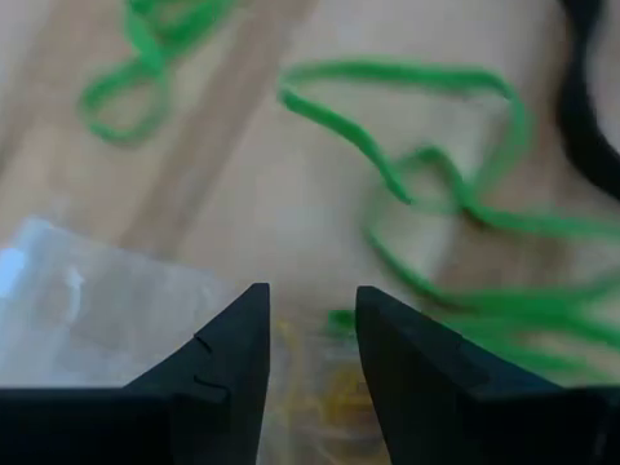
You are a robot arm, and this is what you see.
Question: Length of the straight line joining the surface at 435,151 and the surface at 615,83?
(a) 0.036 meters
(b) 0.056 meters
Answer: b

Question: please estimate depth for the surface at 279,301
(a) 0.119 meters
(b) 1.268 meters
(c) 0.577 meters
(d) 0.262 meters
Answer: a

Question: What distance separates the surface at 62,199 from the camera?
(a) 0.128 meters
(b) 0.082 meters
Answer: a

Question: So how far away from us is the surface at 455,300 in this picture?
(a) 0.117 meters
(b) 0.454 meters
(c) 0.895 meters
(d) 0.230 meters
Answer: a

Question: Find the distance between the surface at 615,83 and the camera.
(a) 0.040 meters
(b) 0.232 meters
(c) 0.072 meters
(d) 0.129 meters
Answer: d

Question: Please tell me the depth of the surface at 474,314 as seen from the camera.
(a) 0.116 meters
(b) 0.073 meters
(c) 0.046 meters
(d) 0.184 meters
Answer: a

Question: Guess how far the surface at 435,151 is from the lens.
(a) 0.263 meters
(b) 0.126 meters
Answer: b

